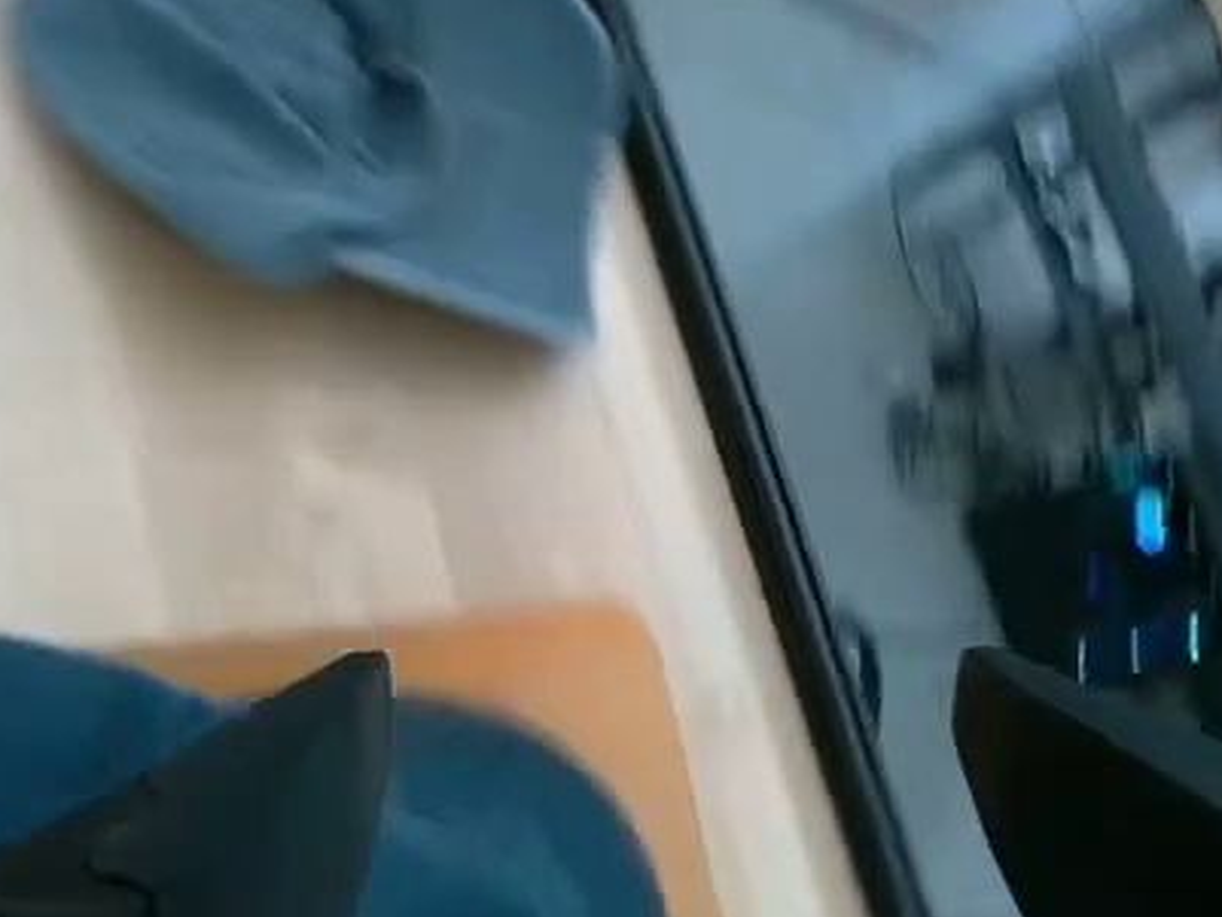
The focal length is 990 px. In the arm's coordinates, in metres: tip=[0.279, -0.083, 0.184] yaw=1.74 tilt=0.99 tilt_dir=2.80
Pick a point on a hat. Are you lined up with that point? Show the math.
Hat: at (355, 117)
Going straight down, the gripper lands at: (154, 860)
Gap right in the picture: about 0.015 m
Gap up in the picture: about 0.249 m
Picture right, in the arm's axes = (cos(yaw), sin(yaw)) = (cos(1.74), sin(1.74)) = (-0.168, 0.986)
Picture up, in the arm's axes = (-sin(yaw), cos(yaw)) = (-0.986, -0.168)
Move = gap right * picture right + gap up * picture up = 0.015 * (-0.168, 0.986) + 0.249 * (-0.986, -0.168) = (-0.248, -0.027) m
Target = tip + move = (0.279, -0.083) + (-0.248, -0.027) = (0.031, -0.110) m
Length of the move = sqrt((-0.248)^2 + (-0.027)^2) = 0.249 m
Lined up (within 0.02 m)? 0.249 >= 0.02, so no
